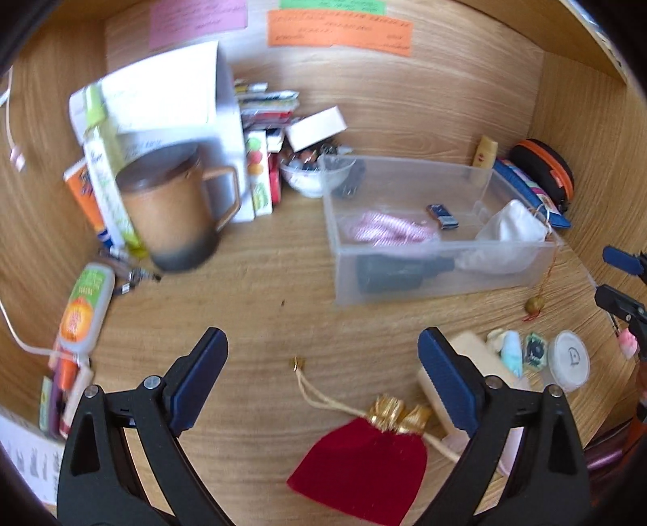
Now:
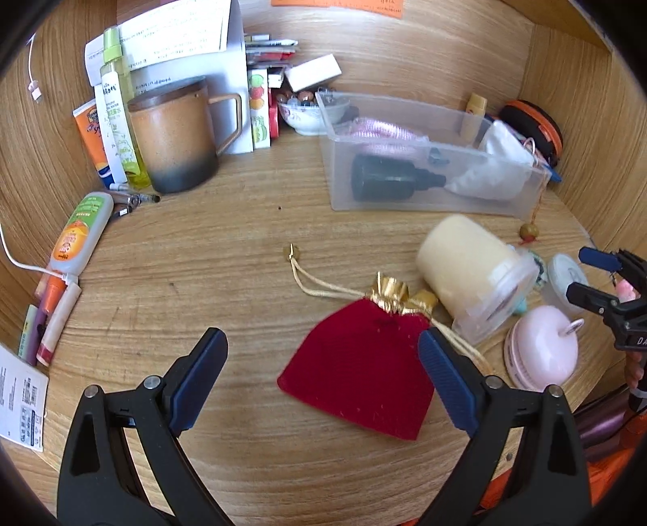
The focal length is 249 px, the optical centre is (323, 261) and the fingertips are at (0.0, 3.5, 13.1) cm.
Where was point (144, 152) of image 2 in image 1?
[140, 232]
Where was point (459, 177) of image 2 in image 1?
[468, 256]
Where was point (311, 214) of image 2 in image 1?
[316, 310]
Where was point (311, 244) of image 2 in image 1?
[315, 348]
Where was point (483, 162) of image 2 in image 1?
[494, 246]
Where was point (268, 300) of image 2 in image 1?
[276, 409]
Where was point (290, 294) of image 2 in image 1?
[296, 403]
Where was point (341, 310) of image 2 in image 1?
[343, 428]
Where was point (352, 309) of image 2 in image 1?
[353, 428]
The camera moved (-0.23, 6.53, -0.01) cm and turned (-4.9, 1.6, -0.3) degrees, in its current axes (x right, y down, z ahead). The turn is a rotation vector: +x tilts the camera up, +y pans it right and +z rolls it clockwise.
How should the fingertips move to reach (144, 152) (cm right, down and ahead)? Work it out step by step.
In image 1: (140, 232)
Lens distortion: too large to triangulate
Depth ~ 18.5 cm
Right of the camera ~ -18.1 cm
Down from the camera ~ -11.1 cm
Offset = (right, down, depth) - fingertips = (-18.1, -11.1, 18.5) - (0.0, 3.5, 13.1) = (-18.1, -14.6, 5.4) cm
Between the fingers? no
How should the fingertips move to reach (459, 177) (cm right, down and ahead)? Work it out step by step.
In image 1: (468, 256)
Lens distortion: too large to triangulate
Depth ~ 19.4 cm
Right of the camera ~ 12.4 cm
Down from the camera ~ -7.7 cm
Offset = (right, down, depth) - fingertips = (12.4, -7.7, 19.4) - (0.0, 3.5, 13.1) = (12.4, -11.2, 6.3) cm
Between the fingers? no
